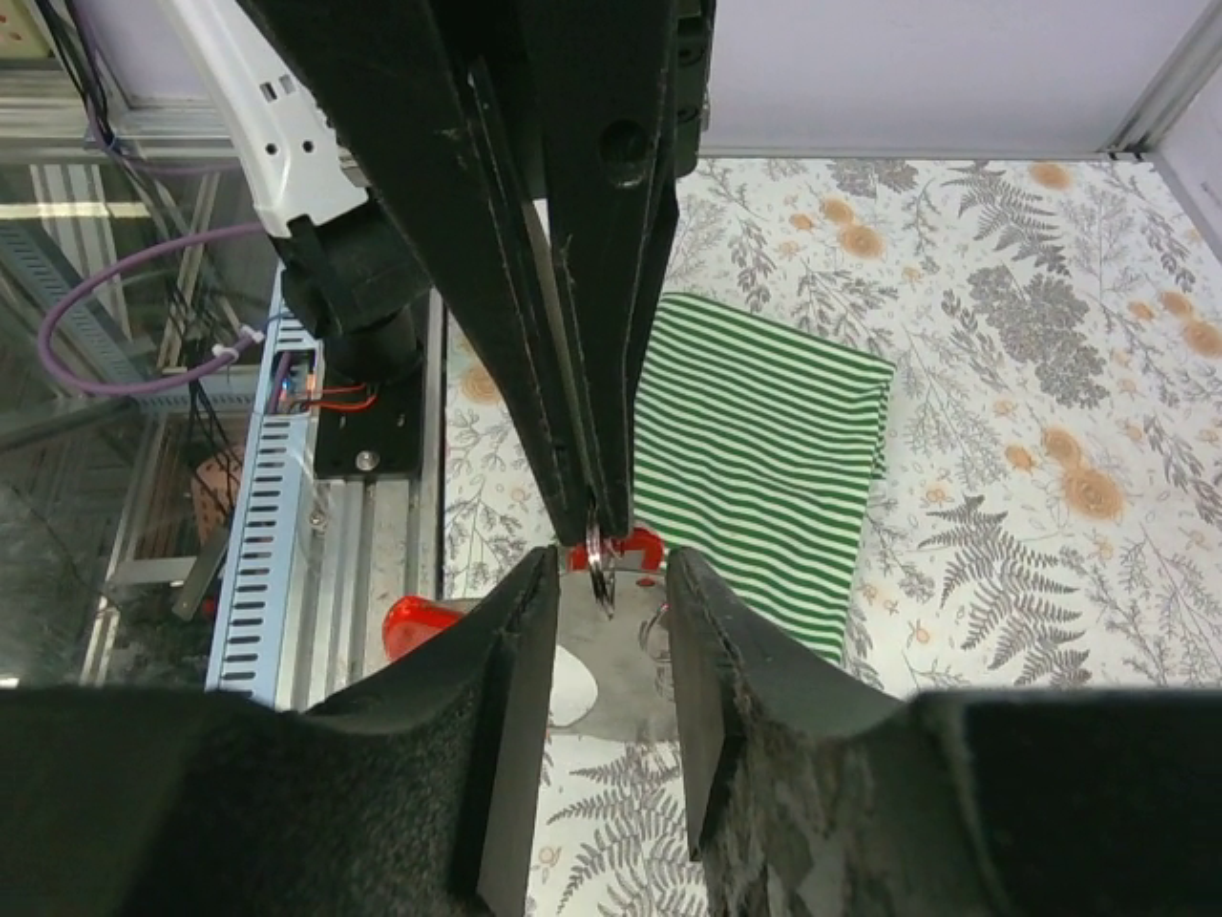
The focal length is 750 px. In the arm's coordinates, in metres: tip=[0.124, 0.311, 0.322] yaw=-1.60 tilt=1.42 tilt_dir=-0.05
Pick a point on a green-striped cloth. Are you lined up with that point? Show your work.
Green-striped cloth: pixel (760, 419)
Spot straight below the gripper: (611, 579)
Offset right in the picture ≈ 0.125 m
Offset up in the picture ≈ 0.248 m
Picture right, in the arm's axes = (cos(yaw), sin(yaw)) = (cos(-1.60), sin(-1.60)) = (-0.029, -1.000)
Picture up, in the arm's axes = (-sin(yaw), cos(yaw)) = (1.000, -0.029)
Move = offset right × picture right + offset up × picture up = 0.125 × (-0.029, -1.000) + 0.248 × (1.000, -0.029) = (0.244, -0.132) m
Target = tip + move = (0.124, 0.311) + (0.244, -0.132) = (0.368, 0.179) m
Distance to move = √(0.244² + (-0.132)²) = 0.277 m
Lined up (within 0.02 m)? 0.277 ≥ 0.02, so no
